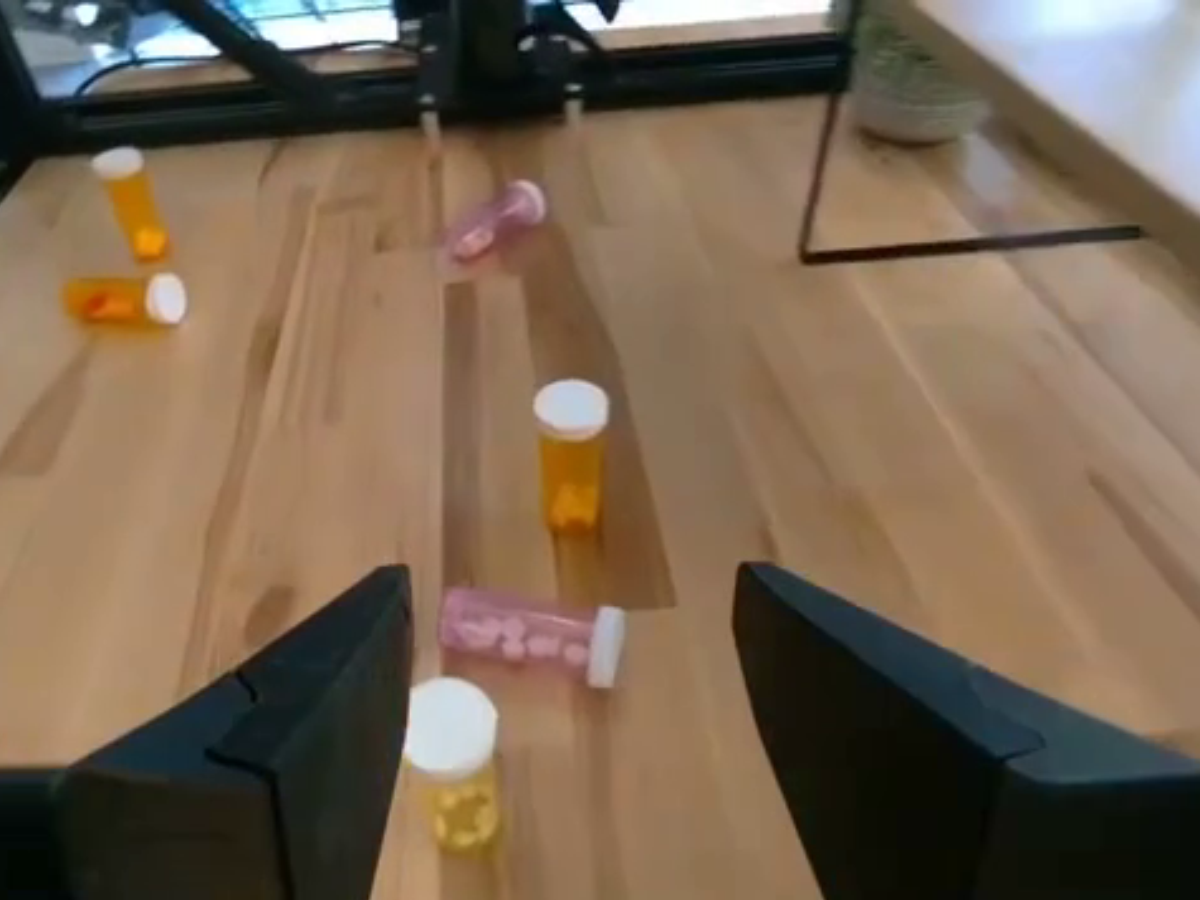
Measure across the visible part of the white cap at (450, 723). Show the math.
Physical size ≈ 2.6 cm
Endpoints: (450, 678), (450, 779)
Size in pixels = 779 − 678 = 101 px
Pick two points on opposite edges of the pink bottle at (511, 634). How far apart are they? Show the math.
Physical size ≈ 6.4 cm
Endpoints: (441, 626), (622, 649)
Size in pixels = √((622 − 441)² + (649 − 626)²) = 182 px
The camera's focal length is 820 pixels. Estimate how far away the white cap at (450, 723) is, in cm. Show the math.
Distance from the camera = focal length × physical size ÷ size in pixels = 820 × 2.6 ÷ 101 = 21.1 cm
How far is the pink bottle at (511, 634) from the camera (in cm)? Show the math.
Distance from the camera = focal length × physical size ÷ size in pixels = 820 × 6.4 ÷ 182 = 28.8 cm
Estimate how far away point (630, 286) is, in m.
0.447
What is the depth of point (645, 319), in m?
0.426
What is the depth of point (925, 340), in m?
0.400
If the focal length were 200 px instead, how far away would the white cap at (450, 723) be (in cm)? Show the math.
Distance from the camera = focal length × physical size ÷ size in pixels = 200 × 2.6 ÷ 101 = 5.1 cm
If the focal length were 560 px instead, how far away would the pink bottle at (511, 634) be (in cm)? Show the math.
Distance from the camera = focal length × physical size ÷ size in pixels = 560 × 6.4 ÷ 182 = 19.7 cm
